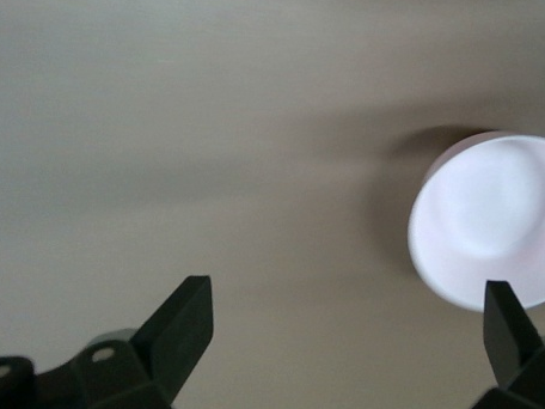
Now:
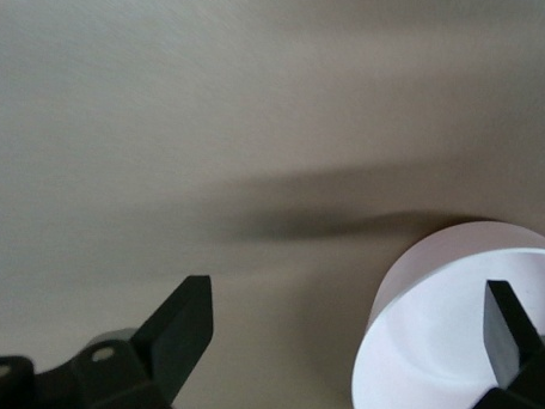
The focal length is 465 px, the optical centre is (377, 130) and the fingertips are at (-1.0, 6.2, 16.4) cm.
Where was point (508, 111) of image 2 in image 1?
[511, 57]
